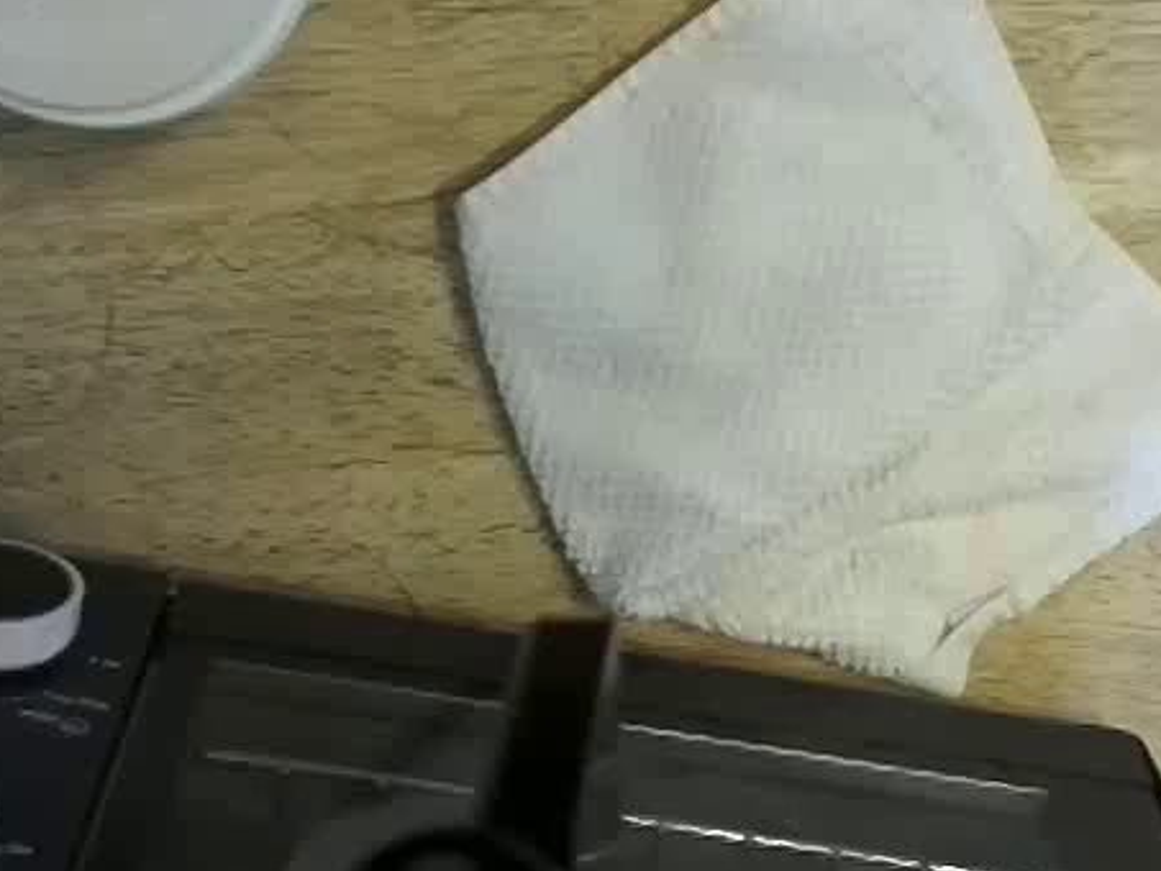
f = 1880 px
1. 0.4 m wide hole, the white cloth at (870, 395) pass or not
Yes.
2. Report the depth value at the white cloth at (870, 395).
It's about 536 mm away.
